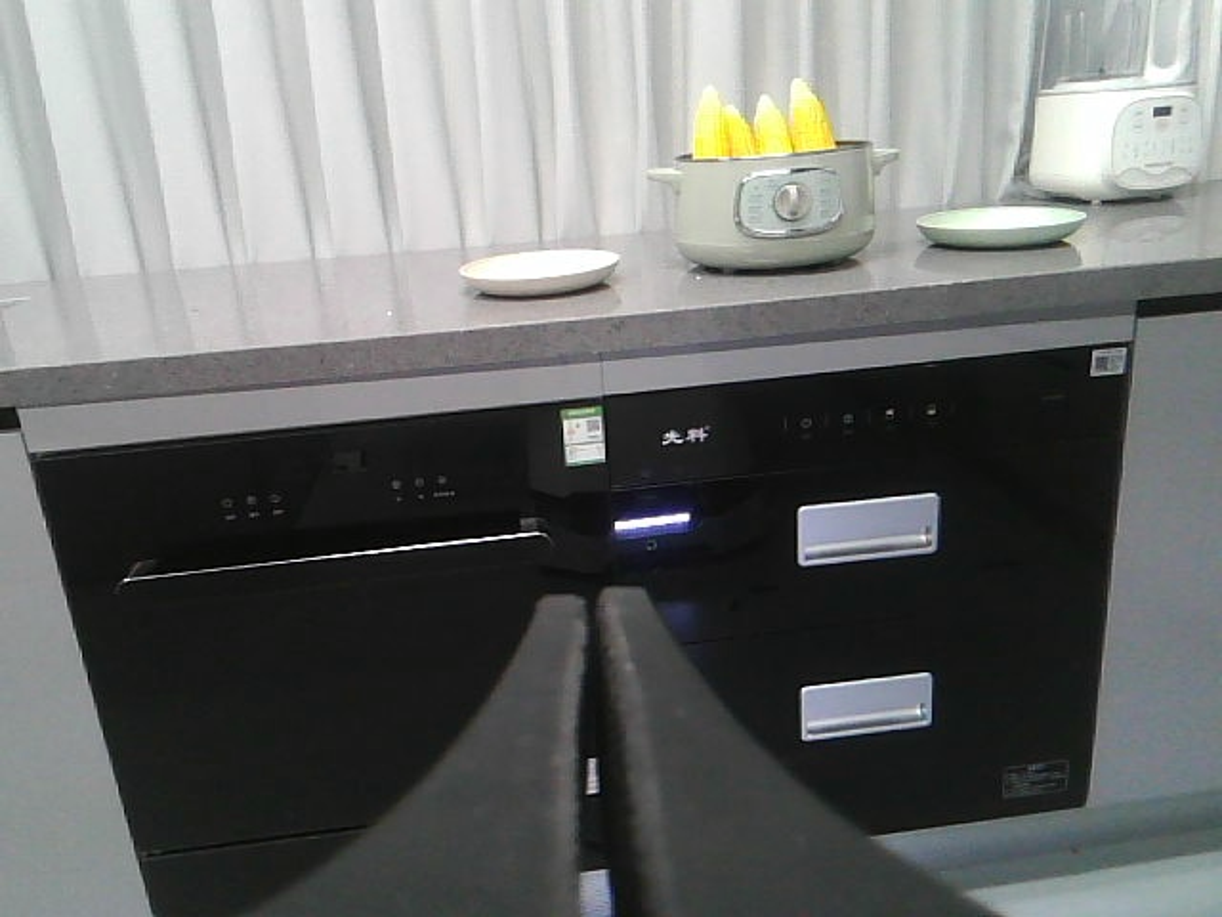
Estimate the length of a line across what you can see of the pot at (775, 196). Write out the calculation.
True size ≈ 12.1 cm
Edges: (772, 155), (781, 266)
Apparent size = √((781 - 772)² + (266 - 155)²) = 111 px
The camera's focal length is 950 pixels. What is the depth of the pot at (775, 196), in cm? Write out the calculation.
Depth = focal length × true size / apparent size = 950 × 12.1 / 111 = 103.6 cm
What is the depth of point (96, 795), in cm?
108.1
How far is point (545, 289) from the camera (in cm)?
106.5
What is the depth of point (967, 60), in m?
1.511
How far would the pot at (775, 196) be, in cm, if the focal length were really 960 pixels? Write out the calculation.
Depth = focal length × true size / apparent size = 960 × 12.1 / 111 = 104.6 cm
